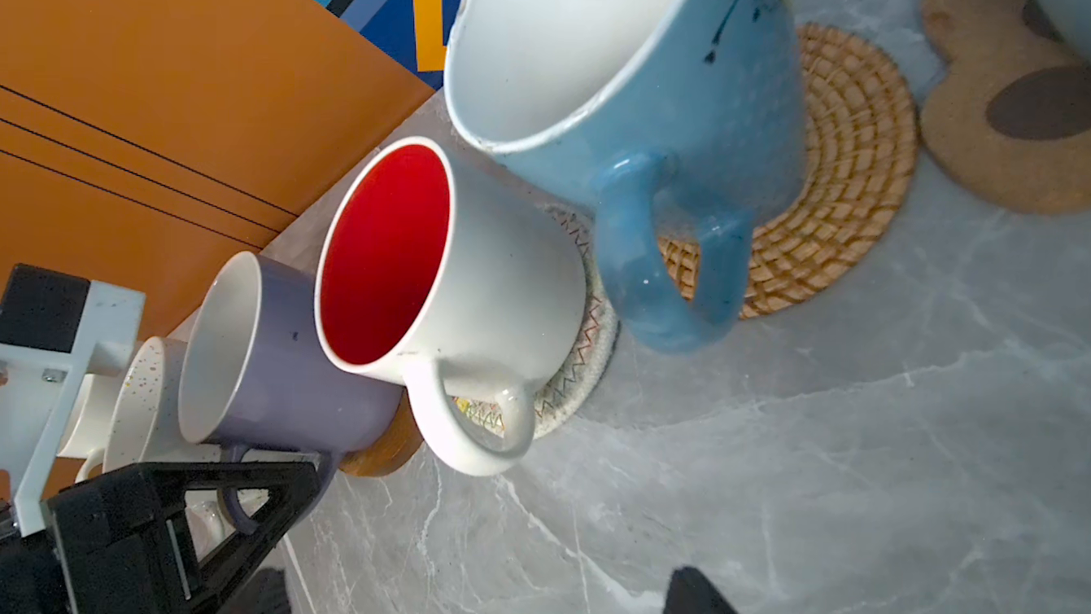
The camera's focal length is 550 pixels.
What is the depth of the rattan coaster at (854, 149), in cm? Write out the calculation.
True size ≈ 8.2 cm
Edges: (814, 294), (868, 41)
Size in pixels = √((868 − 814)² + (294 − 41)²) = 259 px
Distance from the camera = focal length × true size ÷ size in pixels = 550 × 8.2 ÷ 259 = 17.4 cm
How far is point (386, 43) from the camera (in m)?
0.38
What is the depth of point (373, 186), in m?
0.23
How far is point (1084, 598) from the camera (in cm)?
12.1
